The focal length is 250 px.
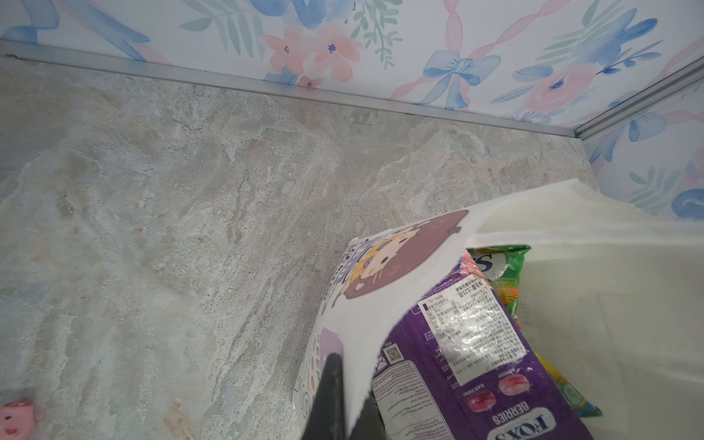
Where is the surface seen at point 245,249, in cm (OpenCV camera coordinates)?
(-12.9, 3.0, 31.3)

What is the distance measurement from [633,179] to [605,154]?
0.089 m

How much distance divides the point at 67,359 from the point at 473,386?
0.362 metres

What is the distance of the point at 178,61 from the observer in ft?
1.176

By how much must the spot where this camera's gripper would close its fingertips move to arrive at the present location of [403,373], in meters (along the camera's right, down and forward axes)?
(0.041, 0.052, 0.086)

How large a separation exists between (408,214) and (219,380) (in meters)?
0.330

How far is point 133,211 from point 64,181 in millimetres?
73

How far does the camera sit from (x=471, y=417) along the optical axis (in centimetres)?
17.0

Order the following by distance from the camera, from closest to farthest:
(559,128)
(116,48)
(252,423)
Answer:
(252,423) < (116,48) < (559,128)

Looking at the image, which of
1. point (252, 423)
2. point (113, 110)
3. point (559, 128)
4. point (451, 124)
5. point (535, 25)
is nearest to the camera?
point (252, 423)

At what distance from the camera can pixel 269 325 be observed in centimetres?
29.9

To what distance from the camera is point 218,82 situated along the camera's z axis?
365mm

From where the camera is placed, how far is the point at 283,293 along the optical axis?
0.314 metres

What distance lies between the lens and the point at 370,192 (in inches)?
15.64

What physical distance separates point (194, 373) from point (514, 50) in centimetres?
65.2

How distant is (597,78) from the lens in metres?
0.522

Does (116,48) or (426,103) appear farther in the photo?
(426,103)

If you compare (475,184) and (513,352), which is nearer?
(513,352)

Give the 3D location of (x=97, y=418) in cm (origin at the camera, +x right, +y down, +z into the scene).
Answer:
(-23.5, 17.2, 23.2)

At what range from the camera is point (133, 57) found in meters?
0.344

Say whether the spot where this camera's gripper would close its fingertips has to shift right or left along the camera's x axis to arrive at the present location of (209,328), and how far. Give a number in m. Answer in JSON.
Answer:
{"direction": "left", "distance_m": 0.156}

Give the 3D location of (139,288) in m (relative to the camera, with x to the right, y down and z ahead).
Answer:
(-0.226, 0.065, 0.268)

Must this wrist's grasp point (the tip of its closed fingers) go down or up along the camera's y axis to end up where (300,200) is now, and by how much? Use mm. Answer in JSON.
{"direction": "up", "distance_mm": 82}

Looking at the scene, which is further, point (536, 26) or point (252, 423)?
point (536, 26)

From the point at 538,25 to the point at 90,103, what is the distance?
25.49 inches

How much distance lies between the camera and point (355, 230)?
371 millimetres

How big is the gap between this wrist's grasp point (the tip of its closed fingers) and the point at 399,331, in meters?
0.100
